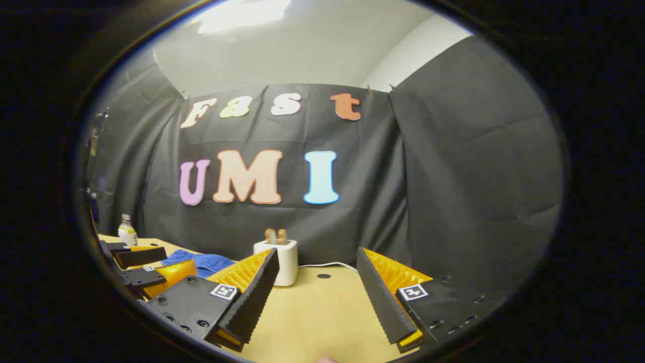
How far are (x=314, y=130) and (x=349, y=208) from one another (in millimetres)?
533

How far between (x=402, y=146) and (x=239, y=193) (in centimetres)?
93.7

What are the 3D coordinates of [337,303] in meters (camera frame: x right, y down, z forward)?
(0.037, 0.359, 0.326)

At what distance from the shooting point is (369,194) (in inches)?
29.33

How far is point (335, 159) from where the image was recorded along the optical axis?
826 mm

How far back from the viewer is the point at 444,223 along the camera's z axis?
0.493 meters

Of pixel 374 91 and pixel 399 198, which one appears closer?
pixel 399 198

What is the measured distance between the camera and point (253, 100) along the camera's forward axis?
94.6 cm

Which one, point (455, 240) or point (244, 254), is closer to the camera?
point (455, 240)

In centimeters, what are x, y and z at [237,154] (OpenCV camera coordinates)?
(-49.3, -20.7, 82.1)

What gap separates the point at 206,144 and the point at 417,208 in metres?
1.297

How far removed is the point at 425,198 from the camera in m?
0.620

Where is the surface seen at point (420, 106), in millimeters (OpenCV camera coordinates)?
(539, -505, 682)

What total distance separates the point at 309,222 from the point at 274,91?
43.16 inches

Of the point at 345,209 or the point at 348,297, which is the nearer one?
the point at 348,297

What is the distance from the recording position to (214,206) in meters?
0.736

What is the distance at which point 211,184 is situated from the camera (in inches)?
30.08

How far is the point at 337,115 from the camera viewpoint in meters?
0.934

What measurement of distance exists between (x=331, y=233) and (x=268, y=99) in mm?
1084

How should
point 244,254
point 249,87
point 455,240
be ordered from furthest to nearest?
point 249,87 > point 244,254 > point 455,240

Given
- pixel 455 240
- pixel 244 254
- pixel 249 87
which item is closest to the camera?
pixel 455 240

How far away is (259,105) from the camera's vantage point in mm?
928

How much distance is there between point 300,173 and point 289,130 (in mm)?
315
